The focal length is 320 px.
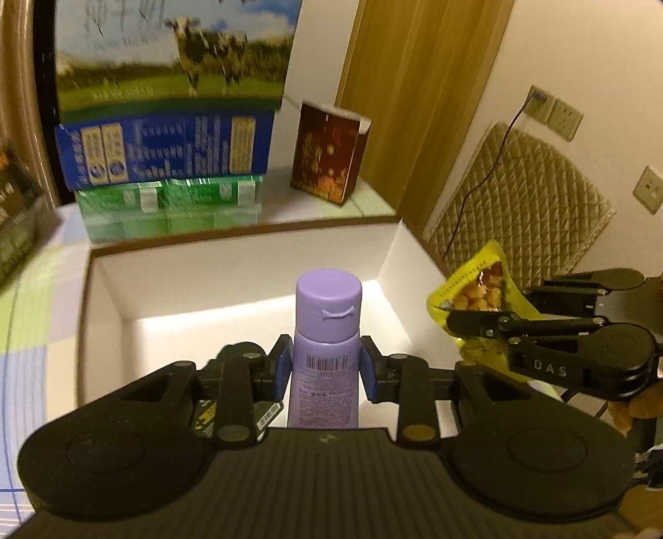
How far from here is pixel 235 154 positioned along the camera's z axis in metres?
0.36

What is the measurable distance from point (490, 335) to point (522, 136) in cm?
73.5

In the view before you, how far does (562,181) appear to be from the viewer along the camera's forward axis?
60.9cm

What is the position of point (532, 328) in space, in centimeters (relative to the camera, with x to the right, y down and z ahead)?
(12.0, 3.5, 15.8)

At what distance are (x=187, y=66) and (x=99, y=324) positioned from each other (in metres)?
0.27

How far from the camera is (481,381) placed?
0.08 meters

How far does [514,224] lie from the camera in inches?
29.48

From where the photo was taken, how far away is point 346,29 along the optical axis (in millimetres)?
475

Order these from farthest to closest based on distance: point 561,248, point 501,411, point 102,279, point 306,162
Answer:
point 561,248
point 306,162
point 102,279
point 501,411

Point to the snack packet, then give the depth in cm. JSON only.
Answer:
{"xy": [477, 288], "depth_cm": 21.3}

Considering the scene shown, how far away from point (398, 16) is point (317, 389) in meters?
0.66

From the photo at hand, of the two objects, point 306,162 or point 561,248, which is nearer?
point 306,162

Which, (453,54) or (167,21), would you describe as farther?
(453,54)

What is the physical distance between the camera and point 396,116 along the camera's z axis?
668 millimetres

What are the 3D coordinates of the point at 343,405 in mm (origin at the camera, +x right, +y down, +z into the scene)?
(5, 61, 131)

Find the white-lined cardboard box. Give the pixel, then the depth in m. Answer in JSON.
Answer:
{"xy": [248, 259], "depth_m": 0.315}

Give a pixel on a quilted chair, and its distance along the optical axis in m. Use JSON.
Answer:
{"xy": [516, 216], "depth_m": 0.739}

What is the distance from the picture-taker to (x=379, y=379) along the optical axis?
102 mm

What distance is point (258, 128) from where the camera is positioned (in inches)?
13.53

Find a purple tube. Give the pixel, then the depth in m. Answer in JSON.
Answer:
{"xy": [328, 335], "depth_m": 0.125}

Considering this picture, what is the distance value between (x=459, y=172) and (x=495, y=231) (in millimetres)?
237
